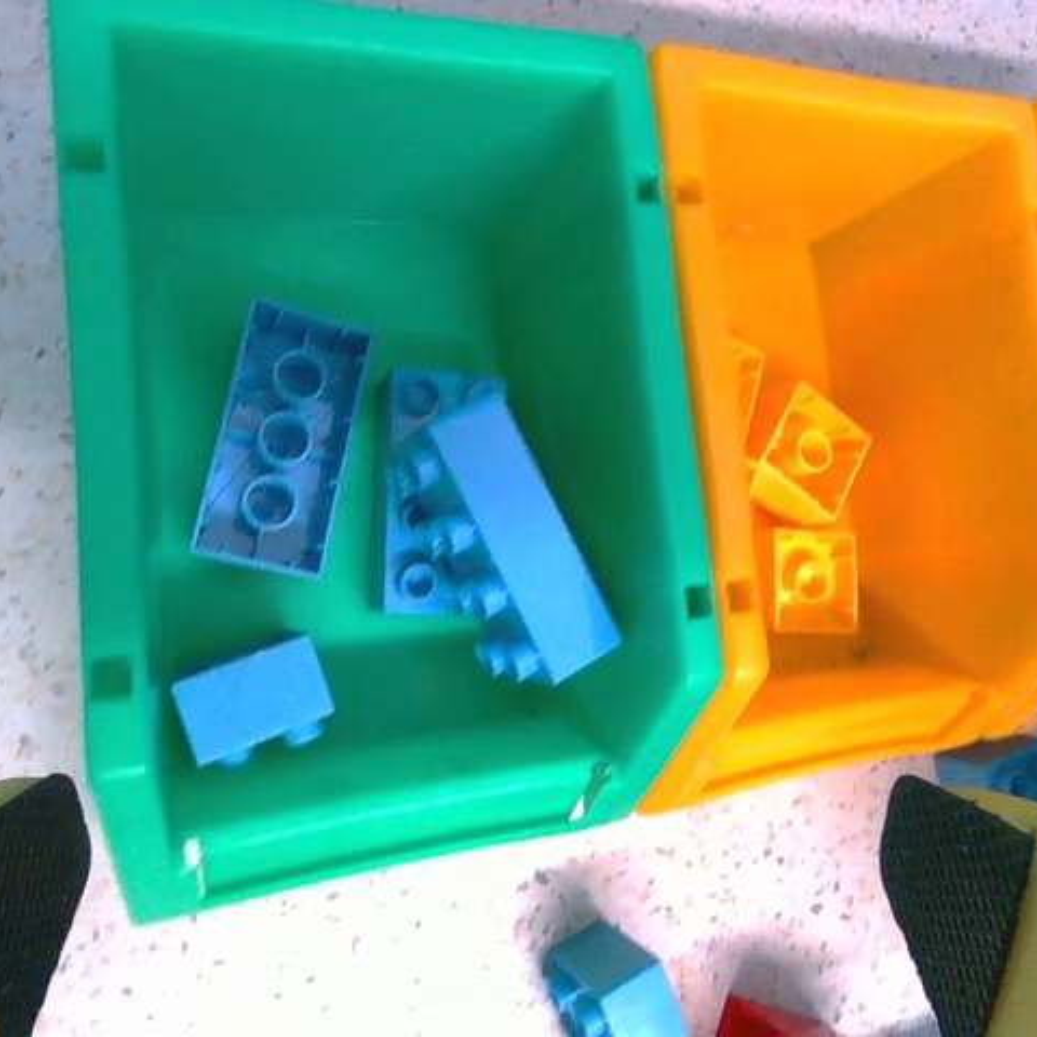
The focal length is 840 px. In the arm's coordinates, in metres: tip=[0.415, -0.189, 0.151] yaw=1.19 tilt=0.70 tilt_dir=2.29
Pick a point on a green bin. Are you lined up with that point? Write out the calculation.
Green bin: at (495, 260)
Spot straight below the gripper: (322, 729)
Error right in the picture ≈ 0.049 m
Error up in the picture ≈ 0.130 m
Picture right, in the arm's axes = (cos(yaw), sin(yaw)) = (cos(1.19), sin(1.19)) = (0.372, 0.928)
Picture up, in the arm's axes = (-sin(yaw), cos(yaw)) = (-0.928, 0.372)
Move = error right × picture right + error up × picture up = 0.049 × (0.372, 0.928) + 0.130 × (-0.928, 0.372) = (-0.102, 0.094) m
Goal = tip + move = (0.415, -0.189) + (-0.102, 0.094) = (0.313, -0.095) m
Length of the move = √((-0.102)² + 0.094²) = 0.139 m
Lined up (within 0.02 m)? 0.139 ≥ 0.02, so no
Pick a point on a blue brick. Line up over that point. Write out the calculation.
Blue brick: at (614, 992)
Spot straight below the gripper: (322, 729)
Error right in the picture ≈ 0.076 m
Error up in the picture ≈ -0.066 m
Picture right, in the arm's axes = (cos(yaw), sin(yaw)) = (cos(1.19), sin(1.19)) = (0.372, 0.928)
Picture up, in the arm's axes = (-sin(yaw), cos(yaw)) = (-0.928, 0.372)
Move = error right × picture right + error up × picture up = 0.076 × (0.372, 0.928) + (-0.066) × (-0.928, 0.372) = (0.090, 0.046) m
Goal = tip + move = (0.415, -0.189) + (0.090, 0.046) = (0.505, -0.143) m
Length of the move = √(0.090² + 0.046²) = 0.101 m
Already lined up (within 0.02 m)? 0.101 ≥ 0.02, so no
